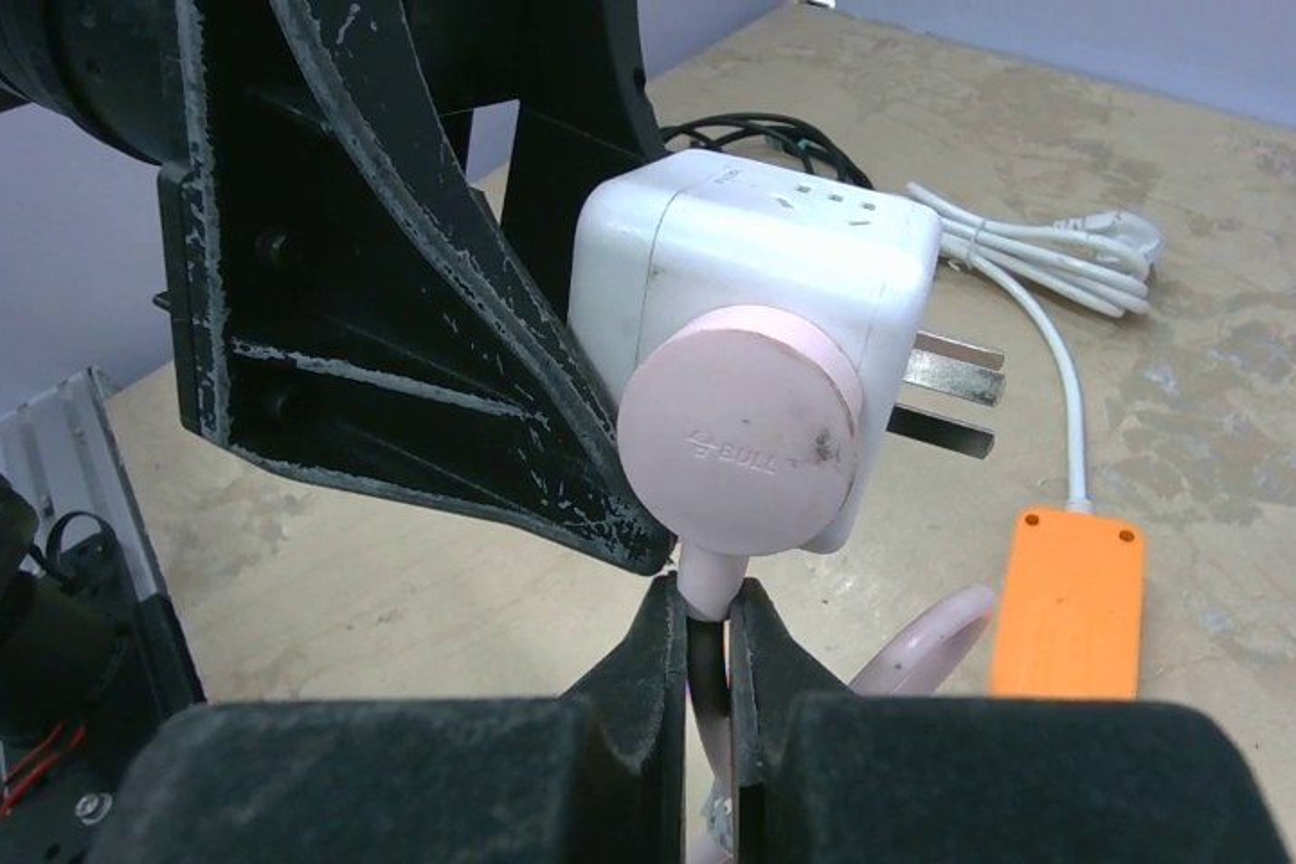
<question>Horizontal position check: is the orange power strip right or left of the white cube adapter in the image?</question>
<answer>right</answer>
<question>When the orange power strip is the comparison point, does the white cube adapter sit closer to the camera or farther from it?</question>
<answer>closer</answer>
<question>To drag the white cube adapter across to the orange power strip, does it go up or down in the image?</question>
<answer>down</answer>
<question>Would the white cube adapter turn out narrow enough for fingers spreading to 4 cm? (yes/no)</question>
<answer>no</answer>
